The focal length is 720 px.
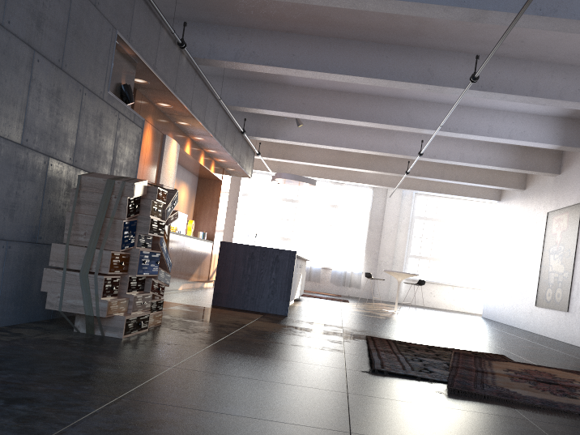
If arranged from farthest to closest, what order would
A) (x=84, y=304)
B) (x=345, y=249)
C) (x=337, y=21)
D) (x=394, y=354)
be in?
(x=345, y=249)
(x=337, y=21)
(x=394, y=354)
(x=84, y=304)

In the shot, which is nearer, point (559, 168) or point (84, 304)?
point (84, 304)

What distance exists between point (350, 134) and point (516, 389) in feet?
36.1

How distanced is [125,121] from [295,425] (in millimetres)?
4953

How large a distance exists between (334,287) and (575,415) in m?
19.4

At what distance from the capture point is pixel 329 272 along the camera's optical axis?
2414 cm

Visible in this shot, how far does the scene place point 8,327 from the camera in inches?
206

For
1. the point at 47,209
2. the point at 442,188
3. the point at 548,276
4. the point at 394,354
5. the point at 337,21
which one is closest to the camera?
the point at 47,209

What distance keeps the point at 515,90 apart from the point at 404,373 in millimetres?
5756

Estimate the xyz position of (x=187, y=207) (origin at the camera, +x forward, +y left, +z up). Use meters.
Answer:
(15.60, 2.22, 0.21)

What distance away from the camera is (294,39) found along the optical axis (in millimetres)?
10193

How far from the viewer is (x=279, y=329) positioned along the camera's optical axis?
8103 millimetres

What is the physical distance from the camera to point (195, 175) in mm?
15900

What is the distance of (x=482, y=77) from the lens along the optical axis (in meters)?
9.98

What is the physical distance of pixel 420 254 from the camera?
24269 millimetres

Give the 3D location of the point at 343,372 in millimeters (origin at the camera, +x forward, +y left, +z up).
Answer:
(5271, -401, -1149)

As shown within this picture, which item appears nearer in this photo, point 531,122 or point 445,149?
point 531,122

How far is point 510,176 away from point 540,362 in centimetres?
1076

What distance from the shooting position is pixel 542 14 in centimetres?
709

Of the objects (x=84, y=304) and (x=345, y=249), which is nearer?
(x=84, y=304)

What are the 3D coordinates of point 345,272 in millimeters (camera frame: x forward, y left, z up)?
(23982, -1861, -1851)

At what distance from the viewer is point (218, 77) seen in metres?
13.2

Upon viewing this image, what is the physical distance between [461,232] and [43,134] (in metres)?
20.2
